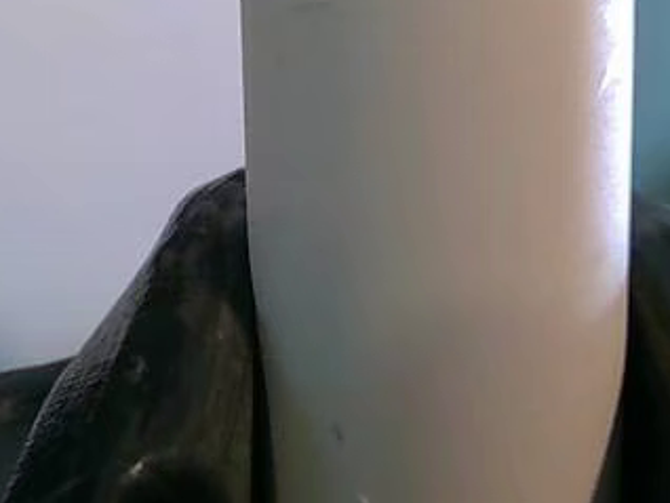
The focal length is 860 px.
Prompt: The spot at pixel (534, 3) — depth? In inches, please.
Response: 2.3 inches

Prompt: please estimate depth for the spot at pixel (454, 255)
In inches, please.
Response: 2.4 inches

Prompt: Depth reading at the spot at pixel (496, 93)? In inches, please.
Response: 2.3 inches

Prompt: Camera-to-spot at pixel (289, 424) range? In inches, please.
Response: 2.7 inches

